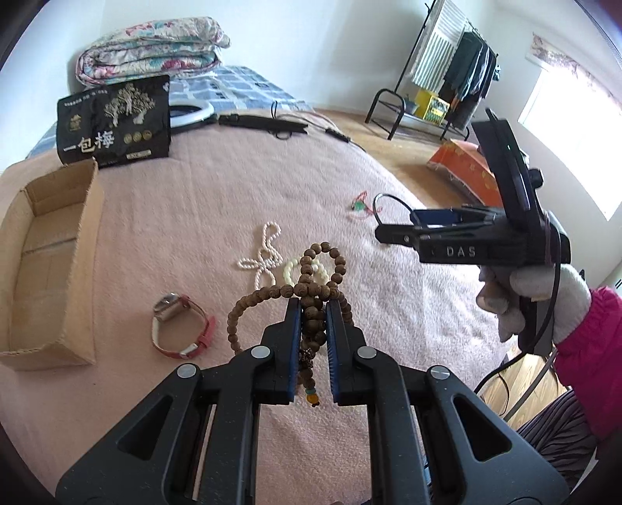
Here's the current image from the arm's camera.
Operator: If you measured from the camera, how much farther would the spot at (332, 239) be than the spot at (135, 301)? No need to be exact.
Robot: 134 mm
Operator: What is the depth value of the spot at (496, 161)? No need to be exact.
Robot: 123 mm
Operator: Please report the distance between the lens and the spot at (357, 164). No need to be exact.
Robot: 500 mm
Operator: The spot at (330, 167) — depth? No need to be exact.
Robot: 454 mm
Operator: How far off is the spot at (496, 161) from the spot at (470, 328)? No need to be exact.
Robot: 267 mm
Operator: Work out how far the spot at (332, 239) is from the spot at (357, 164). No need to be exact.
Robot: 257 mm
Operator: Camera-to-spot at (470, 328) range? No need to be exact.
Robot: 284 mm
